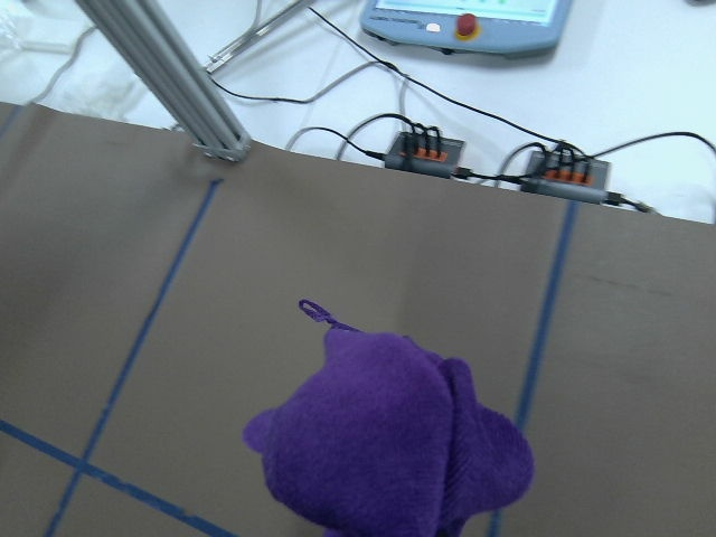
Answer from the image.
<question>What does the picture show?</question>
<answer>A crumpled purple cloth with a small loop is above a brown surface marked with blue lines, with a metal post, black cables, small connector boxes and a device with a screen and red button behind it.</answer>
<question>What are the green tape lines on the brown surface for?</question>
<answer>The tape lines are blue, not green, and the photo doesn't show what they are for.</answer>
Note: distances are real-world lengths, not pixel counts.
<question>How far do you reckon the spot at pixel (217, 352) is from the spot at pixel (157, 175)?</question>
<answer>About 23.4 cm.</answer>
<question>What is the Euclidean distance between the metal post at (168, 84) and the spot at pixel (141, 18)?</question>
<answer>My estimate is 7.0 cm.</answer>
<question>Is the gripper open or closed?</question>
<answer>Can't tell; no gripper fingers visible</answer>
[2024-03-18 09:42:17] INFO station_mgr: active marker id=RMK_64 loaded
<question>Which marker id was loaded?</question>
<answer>The loaded marker id was RMK_64.</answer>
